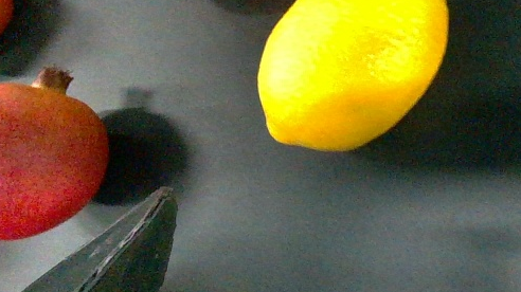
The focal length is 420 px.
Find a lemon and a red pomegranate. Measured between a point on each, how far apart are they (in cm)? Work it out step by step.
Lemon: at (354, 51), depth ≈ 14.0 cm
Red pomegranate: at (38, 163), depth ≈ 19.0 cm
Difference across the image ≈ 14.6 cm
Depth difference = 19.0 - 14.0 = 5.0 cm
Straight-line distance = √(difference across the image² + depth difference²) = √(14.6² + 5.0²) = 15.4 cm
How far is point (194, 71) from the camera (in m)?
0.232
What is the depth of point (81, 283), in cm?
6.7
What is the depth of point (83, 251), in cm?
7.6
